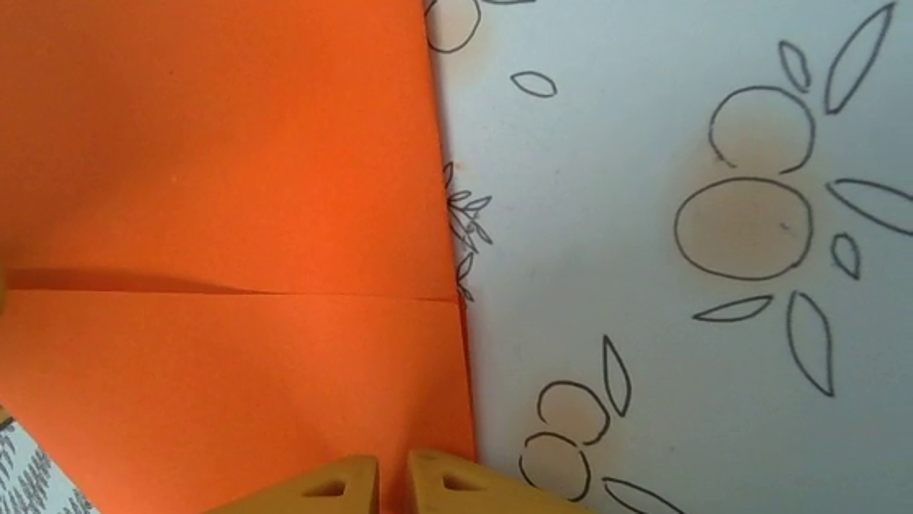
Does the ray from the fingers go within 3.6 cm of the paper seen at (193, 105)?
nope
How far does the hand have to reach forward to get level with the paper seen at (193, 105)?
3.7 cm
